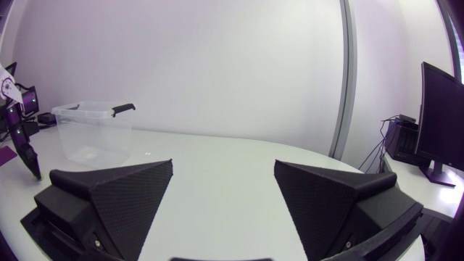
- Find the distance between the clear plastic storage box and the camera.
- About 13.1 in
